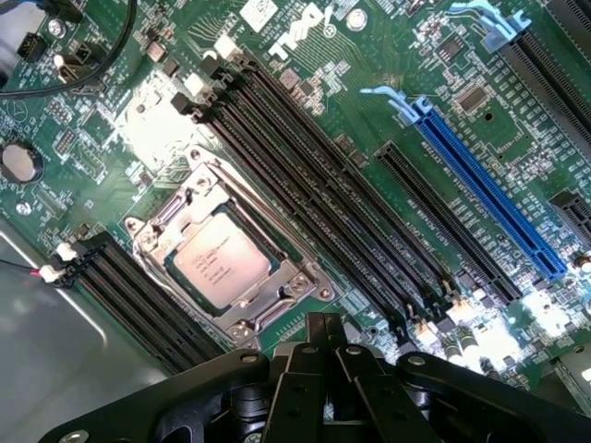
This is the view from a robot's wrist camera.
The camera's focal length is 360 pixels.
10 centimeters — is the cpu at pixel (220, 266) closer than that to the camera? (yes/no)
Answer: No.
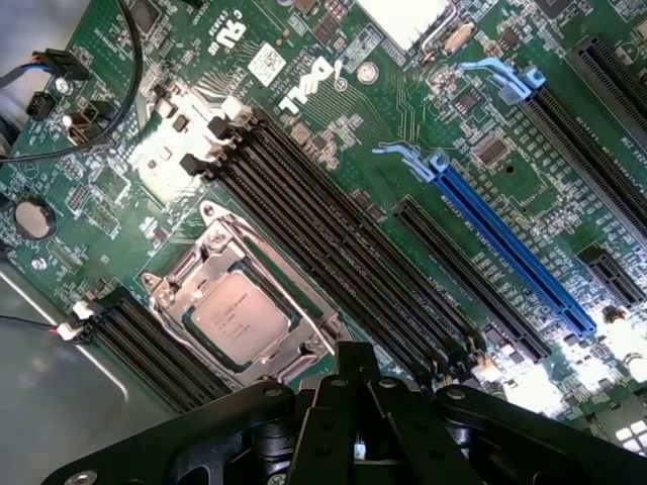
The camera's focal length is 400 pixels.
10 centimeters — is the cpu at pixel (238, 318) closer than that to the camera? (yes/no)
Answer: No.
